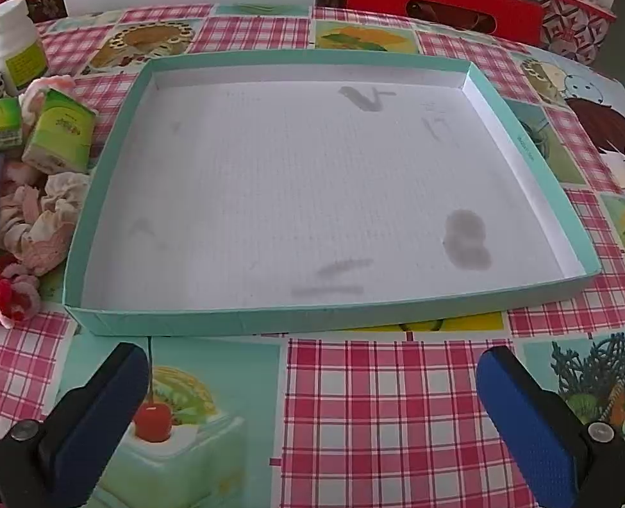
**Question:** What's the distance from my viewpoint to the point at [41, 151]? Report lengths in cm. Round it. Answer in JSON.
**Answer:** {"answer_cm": 20}

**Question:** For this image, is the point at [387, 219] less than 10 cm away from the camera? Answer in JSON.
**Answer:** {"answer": false}

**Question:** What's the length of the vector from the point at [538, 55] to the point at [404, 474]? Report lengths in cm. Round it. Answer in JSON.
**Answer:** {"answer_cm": 51}

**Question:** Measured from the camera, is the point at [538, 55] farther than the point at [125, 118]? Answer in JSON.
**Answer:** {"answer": true}

